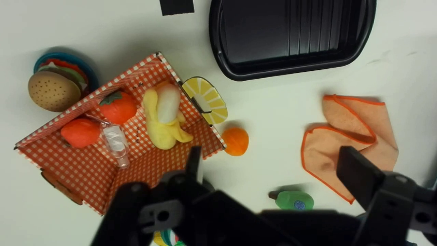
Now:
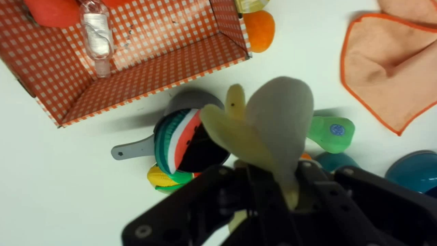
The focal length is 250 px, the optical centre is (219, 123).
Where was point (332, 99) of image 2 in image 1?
[296, 178]
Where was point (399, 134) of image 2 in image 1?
[351, 203]
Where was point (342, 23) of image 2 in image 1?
[301, 130]
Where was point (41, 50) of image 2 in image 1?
[79, 164]
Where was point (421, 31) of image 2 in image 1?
[356, 142]
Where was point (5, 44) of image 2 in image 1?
[60, 170]
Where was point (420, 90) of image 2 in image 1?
hidden
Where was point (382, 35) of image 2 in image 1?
[330, 139]
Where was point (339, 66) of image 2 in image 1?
[301, 157]
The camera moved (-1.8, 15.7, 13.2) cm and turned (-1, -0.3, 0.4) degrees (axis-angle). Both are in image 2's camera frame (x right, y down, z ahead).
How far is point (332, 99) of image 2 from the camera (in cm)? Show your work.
In image 1: (296, 178)
Lens distortion: small
With the camera's turn undone = (296, 178) rotated by (1, 0.3, -0.4) degrees = (298, 173)
Shift in y = 173 - 99 = 74 px
Pixels from centre = 173 - 123 = 50 px
Depth = (focal length × move down - pixels from centre × move ahead) / shift = (250 × 15.7 - 50 × 13.2) / 74 = (3925 - 660) / 74 = 3265 / 74 = 44.1 cm
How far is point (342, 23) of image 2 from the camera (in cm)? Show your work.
In image 1: (301, 130)
Lens distortion: small
With the camera's turn undone = (301, 130) rotated by (1, 0.3, -0.4) degrees = (302, 125)
Shift in y = 125 - 23 = 102 px
Pixels from centre = 125 - 123 = 2 px
Depth = (focal length × move down - pixels from centre × move ahead) / shift = (250 × 15.7 - 2 × 13.2) / 102 = (3925 - 26.4) / 102 = 3898.6 / 102 = 38.2 cm
